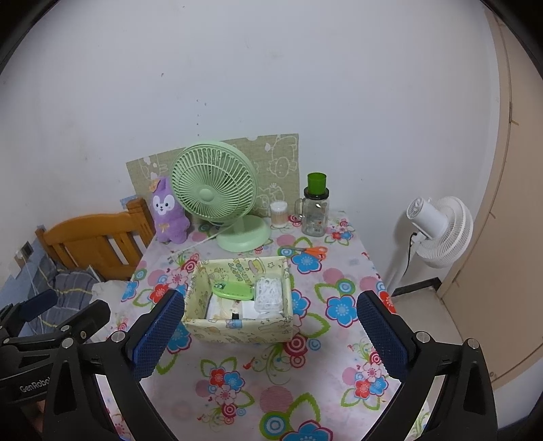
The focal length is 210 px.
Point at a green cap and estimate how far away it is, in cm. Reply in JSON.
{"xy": [315, 179], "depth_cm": 54.0}
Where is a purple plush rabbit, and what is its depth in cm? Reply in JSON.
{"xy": [172, 224], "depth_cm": 63.3}
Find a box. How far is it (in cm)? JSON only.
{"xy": [234, 270], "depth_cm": 45.8}
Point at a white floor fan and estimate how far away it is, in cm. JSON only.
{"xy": [444, 222], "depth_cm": 57.2}
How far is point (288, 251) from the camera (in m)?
0.600
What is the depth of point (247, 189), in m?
0.465
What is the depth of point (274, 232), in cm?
67.6
